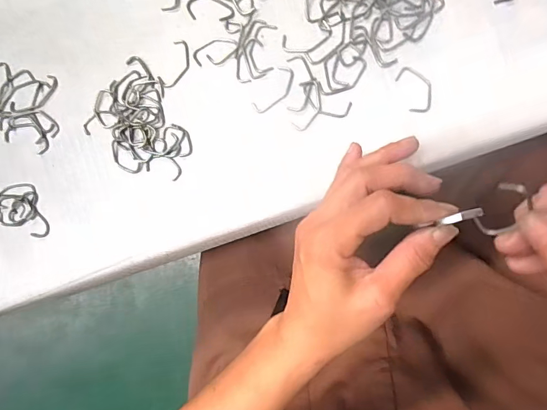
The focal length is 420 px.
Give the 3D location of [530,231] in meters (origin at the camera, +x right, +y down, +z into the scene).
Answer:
(0.114, 0.012, 0.191)

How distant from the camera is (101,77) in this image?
33.4 centimetres

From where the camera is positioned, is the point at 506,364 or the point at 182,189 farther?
the point at 506,364

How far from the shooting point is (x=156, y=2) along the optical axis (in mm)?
328

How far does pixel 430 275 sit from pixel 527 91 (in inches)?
7.26

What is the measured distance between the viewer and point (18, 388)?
1265 mm

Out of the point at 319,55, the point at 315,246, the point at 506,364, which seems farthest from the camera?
the point at 506,364

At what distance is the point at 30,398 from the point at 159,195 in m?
1.354

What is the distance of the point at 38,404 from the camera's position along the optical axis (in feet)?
4.370

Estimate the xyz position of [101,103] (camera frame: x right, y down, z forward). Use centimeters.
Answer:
(-14.1, -8.3, 33.3)

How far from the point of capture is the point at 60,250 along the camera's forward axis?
0.337 m

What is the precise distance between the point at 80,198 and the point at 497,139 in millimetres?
321

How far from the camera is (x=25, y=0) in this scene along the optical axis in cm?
34.0

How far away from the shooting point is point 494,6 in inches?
11.98

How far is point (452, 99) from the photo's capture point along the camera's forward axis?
30.6cm

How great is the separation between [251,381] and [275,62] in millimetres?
227

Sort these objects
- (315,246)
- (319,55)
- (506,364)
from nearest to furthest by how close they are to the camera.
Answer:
(315,246) → (319,55) → (506,364)

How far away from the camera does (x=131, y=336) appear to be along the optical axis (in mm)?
1188

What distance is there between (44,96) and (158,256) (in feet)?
0.534

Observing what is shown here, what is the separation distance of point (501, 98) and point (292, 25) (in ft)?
0.526

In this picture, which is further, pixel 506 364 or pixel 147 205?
pixel 506 364

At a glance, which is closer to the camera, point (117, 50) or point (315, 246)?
point (315, 246)

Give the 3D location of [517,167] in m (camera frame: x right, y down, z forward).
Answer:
(0.259, -0.041, 0.457)
